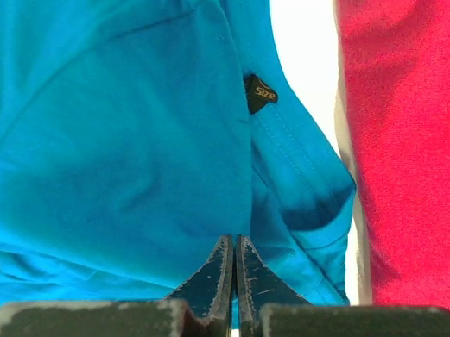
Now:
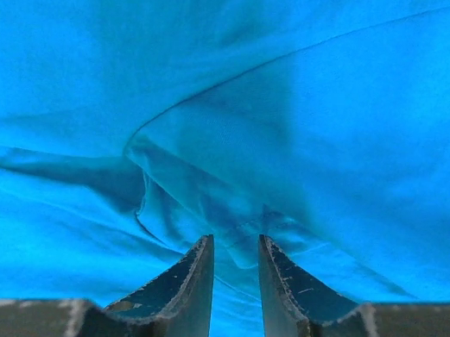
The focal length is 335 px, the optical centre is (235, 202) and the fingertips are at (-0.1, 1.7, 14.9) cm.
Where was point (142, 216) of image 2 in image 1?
[1, 269]
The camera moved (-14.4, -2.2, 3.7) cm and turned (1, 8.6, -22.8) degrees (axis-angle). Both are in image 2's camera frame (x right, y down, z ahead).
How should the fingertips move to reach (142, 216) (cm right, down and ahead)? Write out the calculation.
Match in image 1: (1, 269)
Lens distortion: small
With the camera's turn undone = (1, 269) rotated by (-1, -8.6, 22.8) degrees = (-93, 164)
Shift in x = -93 - 142 = -235 px
Pixels from centre = -93 - 235 = -328 px
Depth = (focal length * move right - pixels from centre * move ahead) / shift = (335 * (-14.4) - (-328) * 3.7) / (-235) = (-4824 - (-1213.6)) / (-235) = -3610.4 / (-235) = 15.4 cm
Right of the camera = (x - centre x) * depth / focal length = (142 - 235) * 15.4 / 335 = -4.3 cm
Down from the camera = (y - centre y) * depth / focal length = (216 - 202) * 15.4 / 335 = 0.6 cm
Offset = (right, down, depth) - fingertips = (-4.3, 0.6, 15.4) - (-0.1, 1.7, 14.9) = (-4.2, -1.1, 0.5) cm
If I closed now, would that point be between the fingertips? maybe
